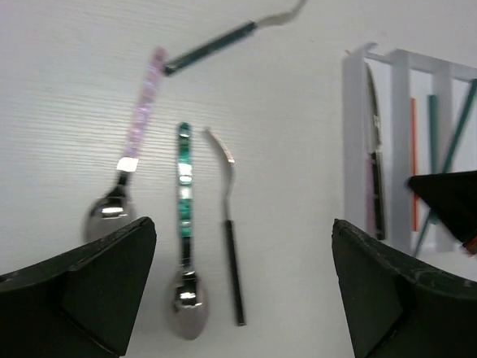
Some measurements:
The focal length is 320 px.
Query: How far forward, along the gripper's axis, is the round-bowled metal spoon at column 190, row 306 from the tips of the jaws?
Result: 2.4 cm
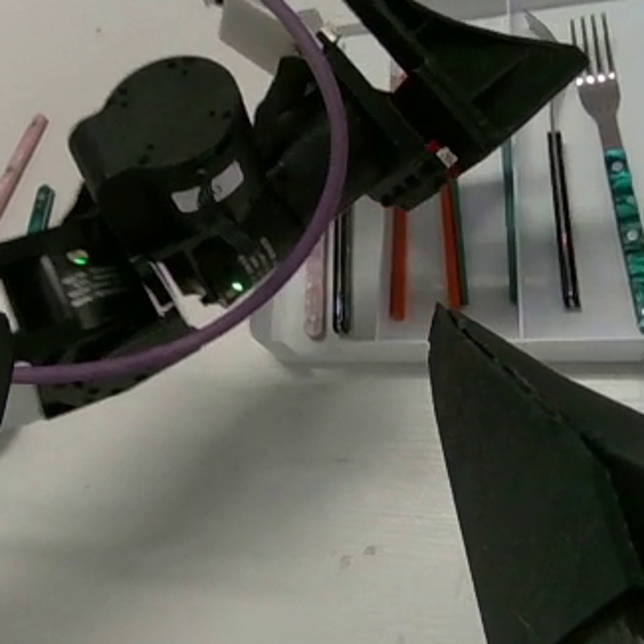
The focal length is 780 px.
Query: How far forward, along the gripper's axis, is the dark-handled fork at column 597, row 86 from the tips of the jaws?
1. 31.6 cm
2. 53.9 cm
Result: 1. 31.6 cm
